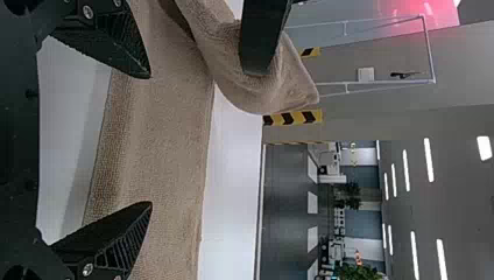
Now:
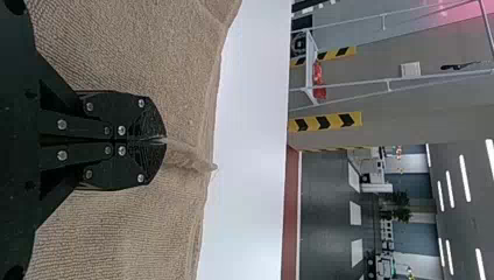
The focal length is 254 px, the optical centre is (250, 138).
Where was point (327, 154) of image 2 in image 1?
[289, 147]
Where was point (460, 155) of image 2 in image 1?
[404, 150]
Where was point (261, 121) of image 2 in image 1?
[243, 128]
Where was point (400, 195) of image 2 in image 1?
[352, 185]
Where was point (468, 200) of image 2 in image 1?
[408, 190]
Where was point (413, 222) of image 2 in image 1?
[362, 210]
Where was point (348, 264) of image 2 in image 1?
[305, 249]
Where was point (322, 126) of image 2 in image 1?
[286, 122]
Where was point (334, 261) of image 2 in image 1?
[293, 248]
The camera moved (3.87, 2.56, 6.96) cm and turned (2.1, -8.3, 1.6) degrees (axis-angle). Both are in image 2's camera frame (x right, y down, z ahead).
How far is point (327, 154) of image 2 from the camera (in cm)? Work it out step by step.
Match in image 1: (289, 147)
Lens distortion: small
With the camera's turn undone = (289, 147) rotated by (-2.1, 8.3, -1.6) degrees = (328, 155)
Disparity in x = 328 - 327 = 1 px, too small to triangulate
Depth ~ 455.3 cm
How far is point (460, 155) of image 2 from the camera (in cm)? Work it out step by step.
Match in image 1: (404, 150)
Lens distortion: small
With the camera's turn undone = (404, 150) rotated by (-2.1, 8.3, -1.6) degrees = (460, 156)
Disparity in y = 156 - 155 = 1 px, too small to triangulate
Depth ~ 679.6 cm
